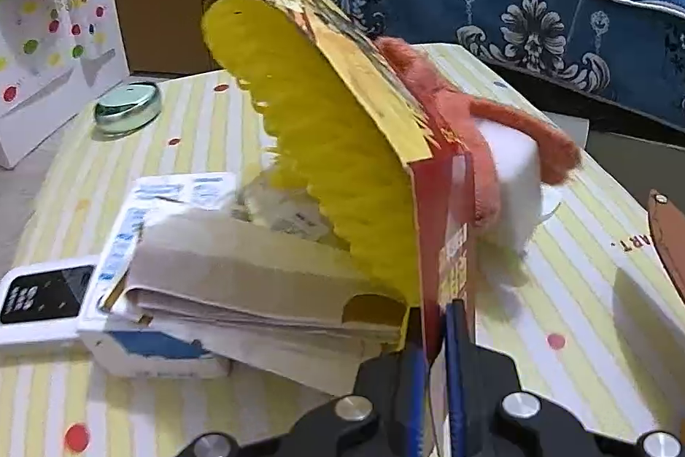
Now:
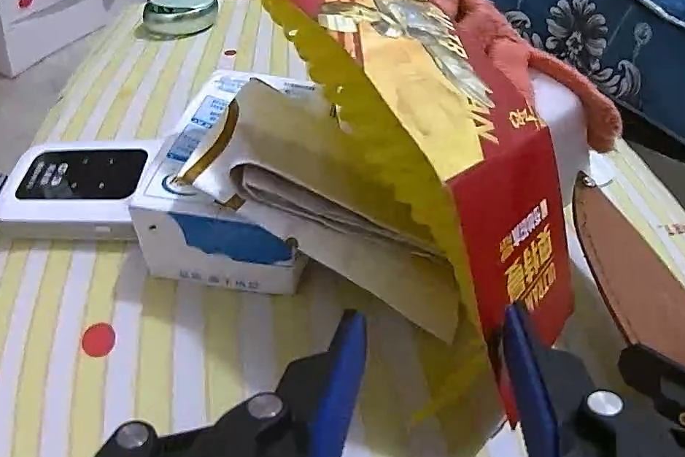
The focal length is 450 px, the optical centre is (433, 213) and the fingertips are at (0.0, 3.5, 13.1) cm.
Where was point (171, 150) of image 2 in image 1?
[103, 270]
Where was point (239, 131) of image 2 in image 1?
[137, 254]
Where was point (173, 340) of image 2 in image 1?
[132, 432]
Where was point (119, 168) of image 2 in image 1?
[76, 285]
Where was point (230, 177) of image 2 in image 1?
[130, 300]
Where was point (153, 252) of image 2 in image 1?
[106, 360]
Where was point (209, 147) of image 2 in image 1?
[126, 268]
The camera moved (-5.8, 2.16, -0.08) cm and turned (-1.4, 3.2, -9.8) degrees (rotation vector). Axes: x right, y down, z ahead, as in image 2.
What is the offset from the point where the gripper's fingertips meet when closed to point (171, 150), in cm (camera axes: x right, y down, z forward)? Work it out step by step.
Match in image 1: (103, 270)
Lens distortion: too large to triangulate
Estimated depth ≈ 15.5 cm
Right of the camera ≈ -10.4 cm
Down from the camera ≈ -2.5 cm
From the fingertips = (right, down, depth) - fingertips = (-10.4, -2.5, 15.5) - (0.0, 3.5, 13.1) = (-10.4, -6.0, 2.4) cm
Between the fingers? no
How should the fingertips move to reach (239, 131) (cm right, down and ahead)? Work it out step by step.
Match in image 1: (137, 254)
Lens distortion: too large to triangulate
Estimated depth ≈ 14.4 cm
Right of the camera ≈ -6.7 cm
Down from the camera ≈ -2.9 cm
From the fingertips = (right, down, depth) - fingertips = (-6.7, -2.9, 14.4) - (0.0, 3.5, 13.1) = (-6.7, -6.4, 1.3) cm
Between the fingers? no
